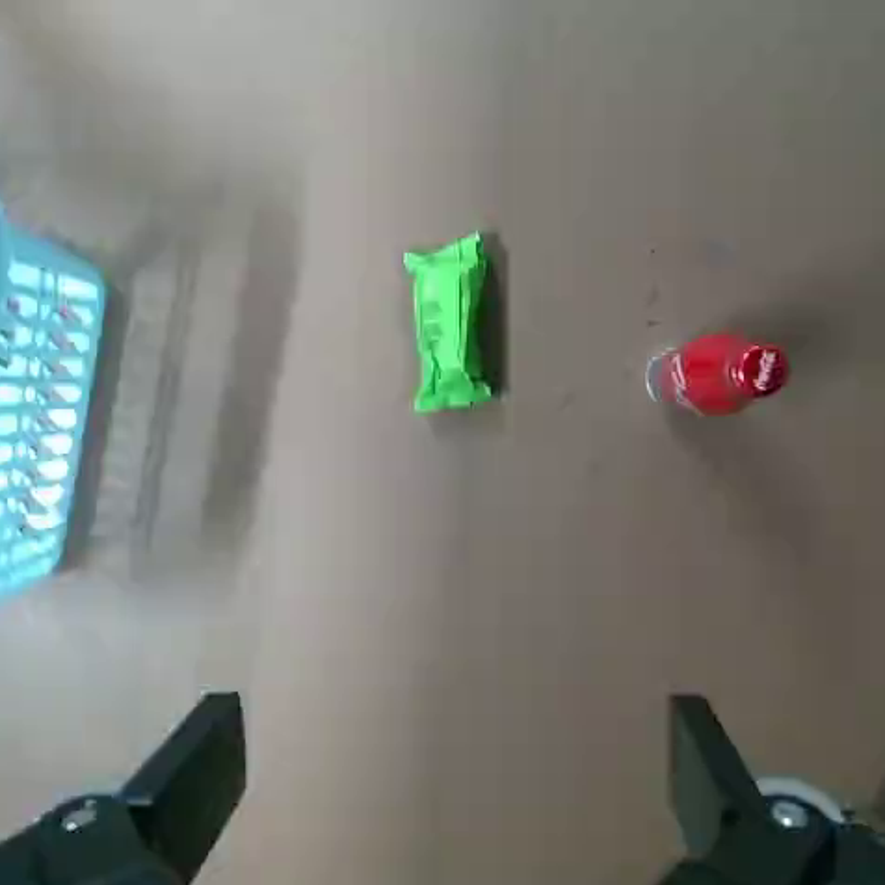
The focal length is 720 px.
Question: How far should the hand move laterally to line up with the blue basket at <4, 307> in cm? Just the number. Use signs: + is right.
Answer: -28.3

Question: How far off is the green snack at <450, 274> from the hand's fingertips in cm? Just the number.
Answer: 40.6

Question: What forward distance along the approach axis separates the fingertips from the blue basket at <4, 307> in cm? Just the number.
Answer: 27.6

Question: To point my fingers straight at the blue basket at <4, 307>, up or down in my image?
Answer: up

